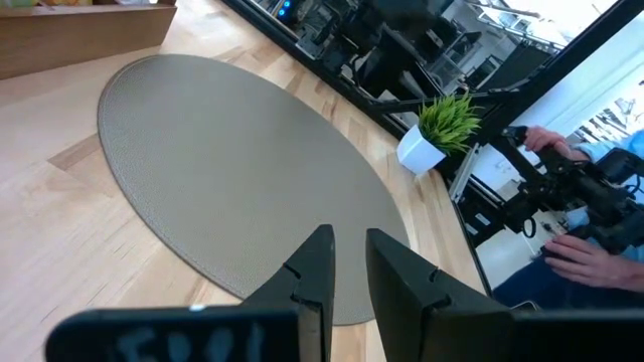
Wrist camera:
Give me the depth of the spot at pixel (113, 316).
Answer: 0.036 metres
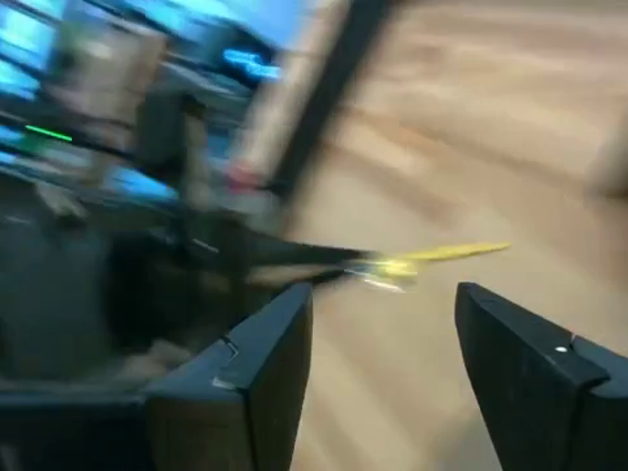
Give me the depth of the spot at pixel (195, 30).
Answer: 2.563 metres
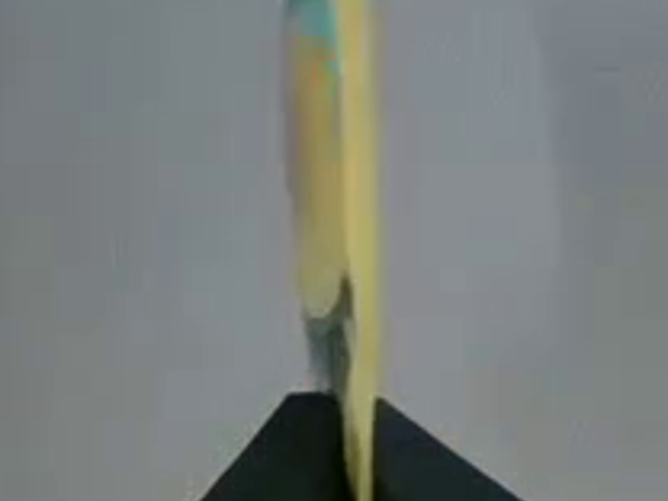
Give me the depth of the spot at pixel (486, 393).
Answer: 0.228 metres
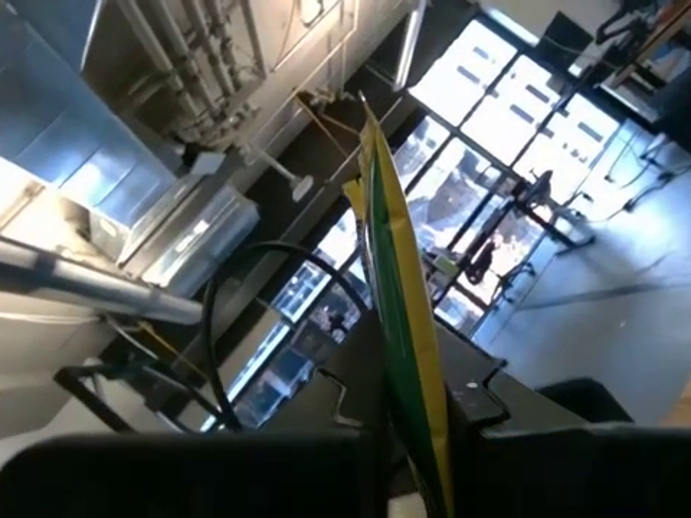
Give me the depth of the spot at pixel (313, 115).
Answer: 4.014 metres
